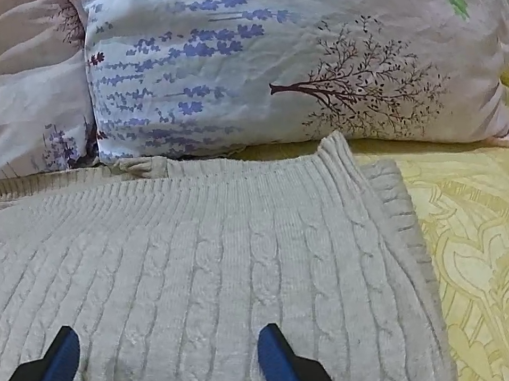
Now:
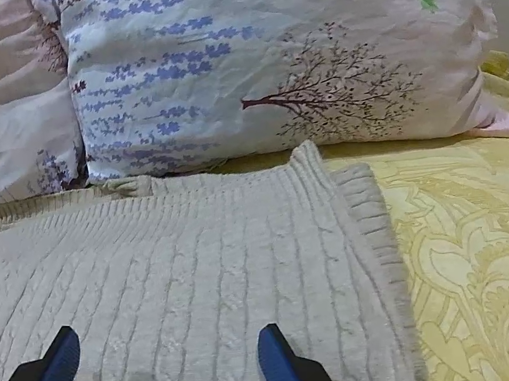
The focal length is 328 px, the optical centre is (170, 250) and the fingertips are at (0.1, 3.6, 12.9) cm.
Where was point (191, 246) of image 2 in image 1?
[215, 232]
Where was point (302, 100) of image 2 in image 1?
[331, 91]
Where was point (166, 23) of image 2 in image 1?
out of view
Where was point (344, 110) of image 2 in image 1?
[373, 105]
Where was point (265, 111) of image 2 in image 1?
[294, 99]
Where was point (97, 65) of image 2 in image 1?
[119, 36]
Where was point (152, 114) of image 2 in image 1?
[174, 92]
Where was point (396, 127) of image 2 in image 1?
[420, 127]
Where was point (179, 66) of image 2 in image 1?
[207, 44]
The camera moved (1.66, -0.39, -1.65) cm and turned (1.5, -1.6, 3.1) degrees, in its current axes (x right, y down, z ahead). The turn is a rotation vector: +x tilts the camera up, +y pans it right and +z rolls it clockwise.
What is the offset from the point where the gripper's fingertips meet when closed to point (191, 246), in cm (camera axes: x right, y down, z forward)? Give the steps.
Match in image 1: (215, 232)
Lens distortion: small
Without the rotation = (215, 232) rotated by (-1.5, 1.6, -3.1) degrees = (223, 238)
Parallax in x = 223 - 191 = 32 px
Pixels from centre = 223 - 170 = 53 px
Depth = (focal length × move right - pixels from centre × move ahead) / parallax = (328 × 1.66 - 53 × (-1.65)) / 32 = (544.48 - (-87.45)) / 32 = 631.93 / 32 = 19.7 cm
Right of the camera = (x - centre x) × depth / focal length = (191 - 170) × 19.7 / 328 = 1.3 cm
Down from the camera = (y - centre y) × depth / focal length = (246 - 250) × 19.7 / 328 = -0.2 cm
Offset = (right, down, depth) - fingertips = (1.3, -0.2, 19.7) - (0.1, 3.6, 12.9) = (1.2, -3.8, 6.8) cm
Between the fingers? no
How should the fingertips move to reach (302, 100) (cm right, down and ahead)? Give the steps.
Match in image 1: (331, 91)
Lens distortion: too large to triangulate
Depth by eye ≈ 20.2 cm
Right of the camera ≈ 9.4 cm
Down from the camera ≈ -10.7 cm
Offset = (right, down, depth) - fingertips = (9.4, -10.7, 20.2) - (0.1, 3.6, 12.9) = (9.3, -14.3, 7.3) cm
Between the fingers? no
